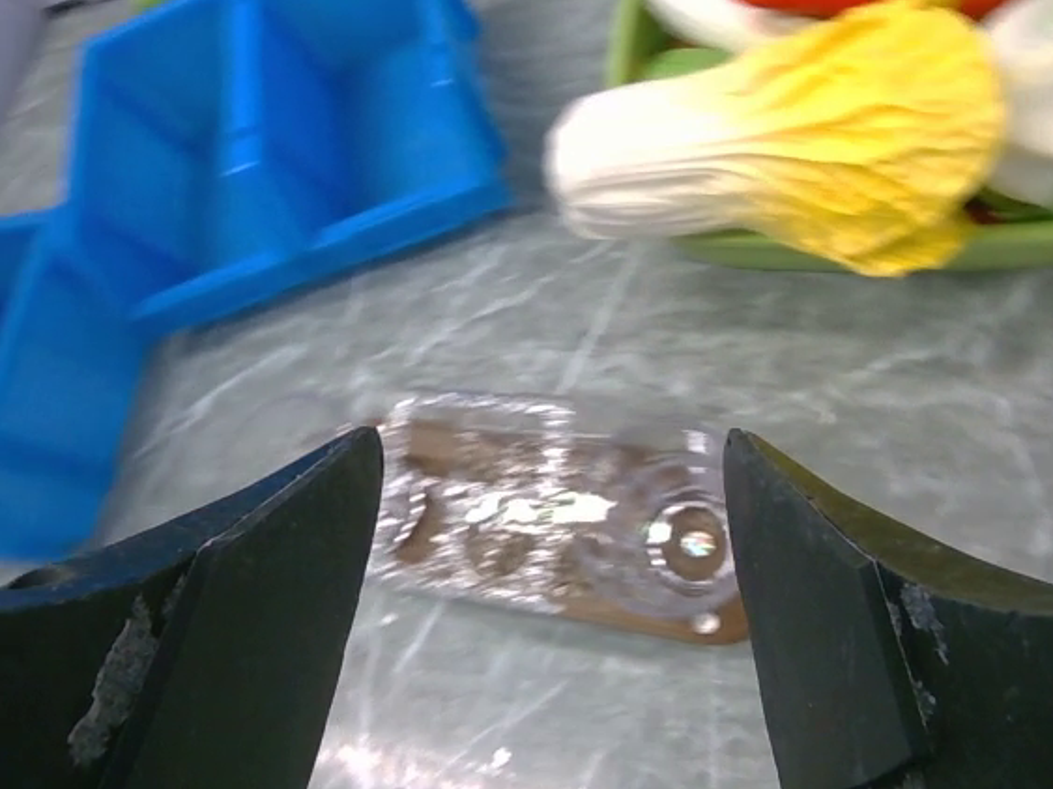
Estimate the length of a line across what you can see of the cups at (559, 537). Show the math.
Physical size ≈ 12.7 cm
Opposite edges: (546, 613), (584, 408)
Size in pixels = sqrt((584 - 546)^2 + (613 - 408)^2) = 208 px
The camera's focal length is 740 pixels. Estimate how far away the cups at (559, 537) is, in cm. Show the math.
Depth = focal length * physical size / size in pixels = 740 * 12.7 / 208 = 45.2 cm
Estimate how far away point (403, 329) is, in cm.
53.0
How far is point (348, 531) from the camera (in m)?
0.13
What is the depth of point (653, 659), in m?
0.40
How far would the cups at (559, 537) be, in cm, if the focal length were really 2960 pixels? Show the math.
Depth = focal length * physical size / size in pixels = 2960 * 12.7 / 208 = 180.7 cm
